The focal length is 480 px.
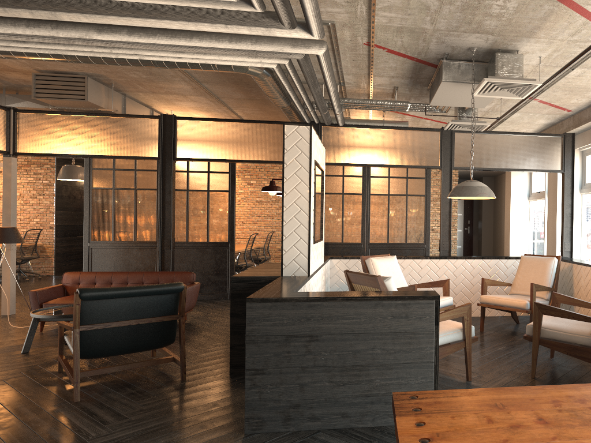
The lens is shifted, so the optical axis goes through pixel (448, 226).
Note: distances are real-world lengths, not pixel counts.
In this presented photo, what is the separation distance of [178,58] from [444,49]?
2.50m

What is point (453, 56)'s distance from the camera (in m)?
5.21

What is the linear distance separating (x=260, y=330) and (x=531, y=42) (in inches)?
144

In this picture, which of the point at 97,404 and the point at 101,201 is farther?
the point at 101,201

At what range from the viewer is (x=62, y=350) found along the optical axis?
13.2 ft

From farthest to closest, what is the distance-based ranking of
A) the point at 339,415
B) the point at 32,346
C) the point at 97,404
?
1. the point at 32,346
2. the point at 97,404
3. the point at 339,415

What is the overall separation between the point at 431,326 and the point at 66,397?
107 inches

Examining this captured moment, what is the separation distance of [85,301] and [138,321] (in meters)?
0.38

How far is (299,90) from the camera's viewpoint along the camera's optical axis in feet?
17.2

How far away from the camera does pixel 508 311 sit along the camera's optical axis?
20.0 feet

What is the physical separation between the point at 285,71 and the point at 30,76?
3.43m

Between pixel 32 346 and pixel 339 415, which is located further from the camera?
pixel 32 346

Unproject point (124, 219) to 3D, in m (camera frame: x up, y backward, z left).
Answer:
(0.11, -7.57, 5.10)

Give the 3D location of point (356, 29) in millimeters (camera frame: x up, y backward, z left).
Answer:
(1849, -4513, 865)

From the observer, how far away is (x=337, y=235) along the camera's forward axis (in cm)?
811

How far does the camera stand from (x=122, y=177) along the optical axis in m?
7.56

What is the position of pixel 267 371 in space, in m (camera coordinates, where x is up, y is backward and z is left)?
(-0.88, -2.91, 1.09)

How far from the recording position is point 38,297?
213 inches

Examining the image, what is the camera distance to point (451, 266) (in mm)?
6597

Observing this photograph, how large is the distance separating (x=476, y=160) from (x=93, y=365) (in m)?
5.27

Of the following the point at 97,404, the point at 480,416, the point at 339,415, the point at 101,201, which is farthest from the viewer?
the point at 101,201

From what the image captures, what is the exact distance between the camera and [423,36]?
4.64 metres

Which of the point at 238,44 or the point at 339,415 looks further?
the point at 238,44
